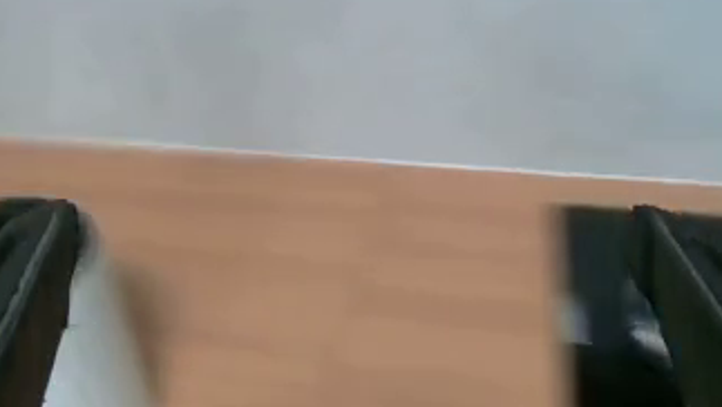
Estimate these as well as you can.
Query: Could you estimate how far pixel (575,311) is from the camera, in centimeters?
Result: around 69.5 cm
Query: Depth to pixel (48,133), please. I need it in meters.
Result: around 0.998 m
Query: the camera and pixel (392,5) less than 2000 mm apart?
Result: yes
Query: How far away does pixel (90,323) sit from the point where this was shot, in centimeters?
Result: around 45.8 cm
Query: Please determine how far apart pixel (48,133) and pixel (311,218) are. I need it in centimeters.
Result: around 43.2 cm
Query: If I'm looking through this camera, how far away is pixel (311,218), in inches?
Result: around 32.9 in
